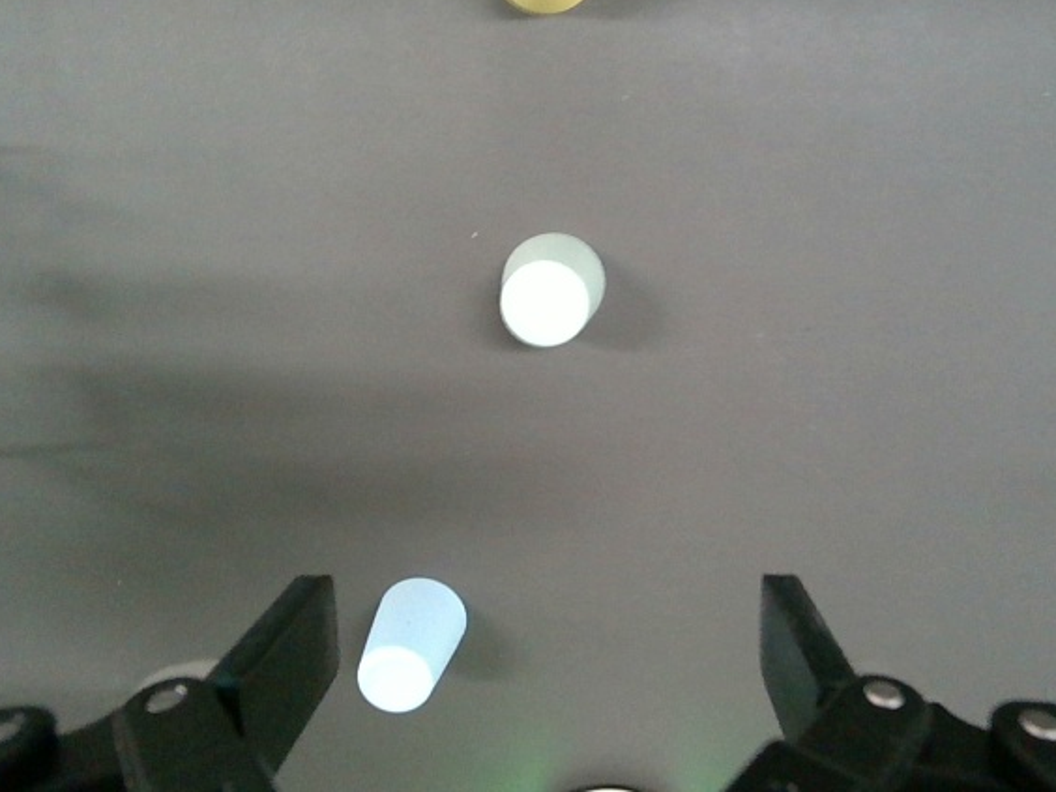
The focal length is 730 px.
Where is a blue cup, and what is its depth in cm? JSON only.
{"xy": [409, 643], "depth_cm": 54.2}
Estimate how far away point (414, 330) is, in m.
0.56
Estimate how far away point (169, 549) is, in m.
0.61
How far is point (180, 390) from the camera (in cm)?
57.9
